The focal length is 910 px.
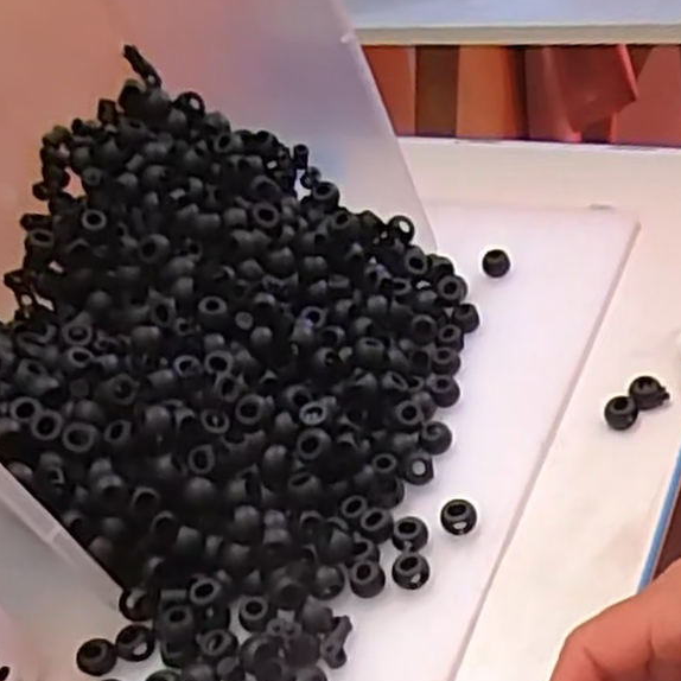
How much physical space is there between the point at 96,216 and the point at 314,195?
0.127 meters

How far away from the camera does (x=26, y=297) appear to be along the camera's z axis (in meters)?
0.549

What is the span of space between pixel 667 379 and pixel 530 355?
0.267 feet

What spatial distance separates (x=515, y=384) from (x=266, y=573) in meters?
0.181

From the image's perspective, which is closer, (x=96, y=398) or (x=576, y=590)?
(x=576, y=590)

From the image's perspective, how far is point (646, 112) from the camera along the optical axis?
150.5 centimetres

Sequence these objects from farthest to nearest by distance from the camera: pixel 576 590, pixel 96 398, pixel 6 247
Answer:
pixel 6 247
pixel 96 398
pixel 576 590

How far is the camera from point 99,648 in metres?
0.430

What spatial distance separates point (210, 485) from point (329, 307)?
0.144 m

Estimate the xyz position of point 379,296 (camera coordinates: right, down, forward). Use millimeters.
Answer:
(23, -23, 537)

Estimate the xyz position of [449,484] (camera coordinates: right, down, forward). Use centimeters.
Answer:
(5.6, 7.4, 46.0)

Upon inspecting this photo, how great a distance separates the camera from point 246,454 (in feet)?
1.485

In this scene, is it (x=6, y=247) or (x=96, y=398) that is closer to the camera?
(x=96, y=398)

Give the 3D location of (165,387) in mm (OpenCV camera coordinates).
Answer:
(-85, 26, 468)

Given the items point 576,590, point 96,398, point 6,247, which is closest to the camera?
point 576,590

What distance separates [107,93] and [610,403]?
0.340 meters

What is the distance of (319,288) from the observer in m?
0.544

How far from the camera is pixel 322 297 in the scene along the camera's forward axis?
54.3cm

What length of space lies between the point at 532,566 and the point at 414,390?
12.5cm

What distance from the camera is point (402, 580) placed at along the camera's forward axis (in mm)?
413

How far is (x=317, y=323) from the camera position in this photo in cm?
53.2

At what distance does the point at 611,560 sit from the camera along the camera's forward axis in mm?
413

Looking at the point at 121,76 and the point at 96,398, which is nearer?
the point at 96,398
